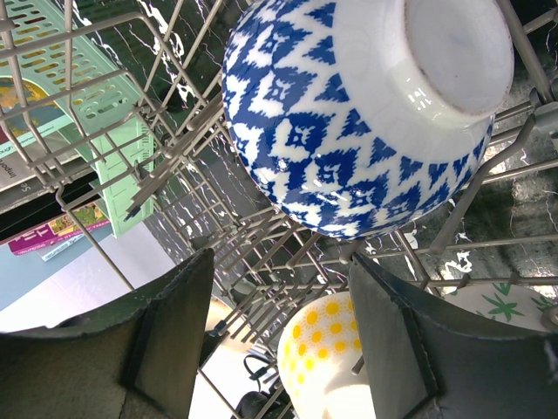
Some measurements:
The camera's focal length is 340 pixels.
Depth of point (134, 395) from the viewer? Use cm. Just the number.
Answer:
7.2
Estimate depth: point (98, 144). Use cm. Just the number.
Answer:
40.5
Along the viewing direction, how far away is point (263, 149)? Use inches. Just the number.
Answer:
4.6
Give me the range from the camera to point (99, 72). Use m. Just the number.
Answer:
0.427
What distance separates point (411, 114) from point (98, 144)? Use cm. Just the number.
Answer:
40.2
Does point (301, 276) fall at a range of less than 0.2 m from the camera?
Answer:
no
